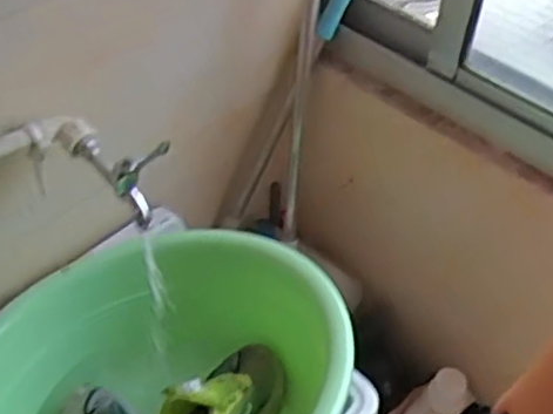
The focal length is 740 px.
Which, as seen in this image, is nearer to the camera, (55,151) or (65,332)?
(55,151)

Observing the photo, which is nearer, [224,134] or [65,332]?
[65,332]

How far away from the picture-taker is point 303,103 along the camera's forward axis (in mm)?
1178

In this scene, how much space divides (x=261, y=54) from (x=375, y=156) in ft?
0.94

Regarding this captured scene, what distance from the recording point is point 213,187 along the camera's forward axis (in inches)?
46.26

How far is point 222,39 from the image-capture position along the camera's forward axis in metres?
1.02

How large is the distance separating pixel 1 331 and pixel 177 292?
0.22 meters

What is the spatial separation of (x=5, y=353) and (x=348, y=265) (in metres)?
0.60

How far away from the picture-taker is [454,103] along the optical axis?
3.377 feet

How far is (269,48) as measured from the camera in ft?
3.54

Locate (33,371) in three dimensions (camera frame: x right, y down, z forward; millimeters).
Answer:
(-302, 204, 918)

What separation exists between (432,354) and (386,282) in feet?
0.51

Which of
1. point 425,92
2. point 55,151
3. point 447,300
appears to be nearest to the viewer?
point 55,151

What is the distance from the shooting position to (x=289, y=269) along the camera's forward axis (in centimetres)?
93.8

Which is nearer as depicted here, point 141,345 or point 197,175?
point 141,345

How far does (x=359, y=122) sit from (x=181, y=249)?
41.7cm

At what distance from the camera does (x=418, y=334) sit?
1221 mm

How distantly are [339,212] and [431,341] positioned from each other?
0.26 meters

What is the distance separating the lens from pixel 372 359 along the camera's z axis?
128.6 cm

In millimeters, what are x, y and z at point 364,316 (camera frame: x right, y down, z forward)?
(153, 190, 1302)

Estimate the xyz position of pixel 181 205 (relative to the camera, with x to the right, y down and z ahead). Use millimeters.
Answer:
(-148, -2, 1159)

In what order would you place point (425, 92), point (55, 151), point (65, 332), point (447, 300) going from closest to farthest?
point (55, 151), point (65, 332), point (425, 92), point (447, 300)

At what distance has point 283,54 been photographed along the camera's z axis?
1.10 metres
